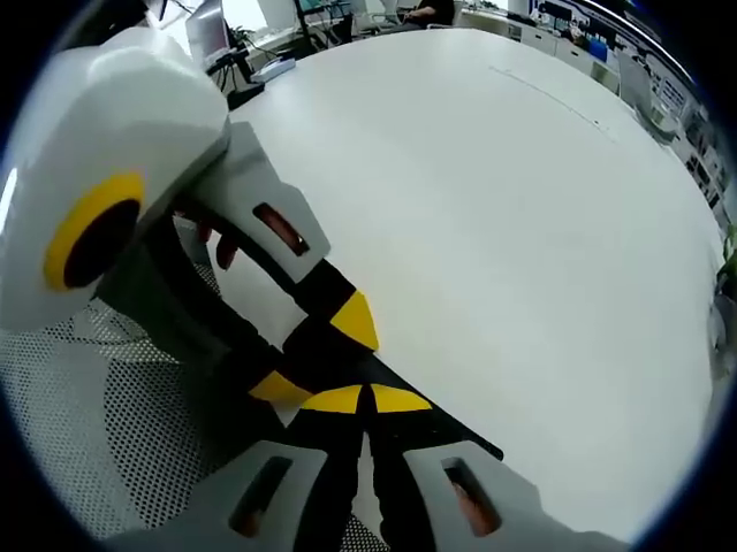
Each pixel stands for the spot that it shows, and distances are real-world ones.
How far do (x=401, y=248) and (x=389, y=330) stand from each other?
0.190 feet

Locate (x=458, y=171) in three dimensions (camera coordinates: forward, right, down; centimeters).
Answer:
(19.2, 8.2, -9.4)

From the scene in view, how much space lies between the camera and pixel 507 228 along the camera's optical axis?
163 mm

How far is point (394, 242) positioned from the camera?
0.172 meters

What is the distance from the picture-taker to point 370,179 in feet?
0.660

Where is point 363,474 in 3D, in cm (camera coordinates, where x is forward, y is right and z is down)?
(11.6, -0.2, 12.4)

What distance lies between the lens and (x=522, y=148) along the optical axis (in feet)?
0.644

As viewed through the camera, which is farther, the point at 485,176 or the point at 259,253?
the point at 485,176

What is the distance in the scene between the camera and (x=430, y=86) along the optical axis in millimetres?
273

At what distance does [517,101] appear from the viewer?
241mm

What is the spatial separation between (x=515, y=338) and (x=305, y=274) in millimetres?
132

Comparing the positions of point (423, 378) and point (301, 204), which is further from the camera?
point (423, 378)

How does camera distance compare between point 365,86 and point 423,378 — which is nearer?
point 423,378

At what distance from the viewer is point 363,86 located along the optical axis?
29.6cm

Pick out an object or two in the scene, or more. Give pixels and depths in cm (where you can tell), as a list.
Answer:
- large white table [518, 207]: 16.8 cm
- remote [447, 422]

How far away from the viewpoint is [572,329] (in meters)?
0.124

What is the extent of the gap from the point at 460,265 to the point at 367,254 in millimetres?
65
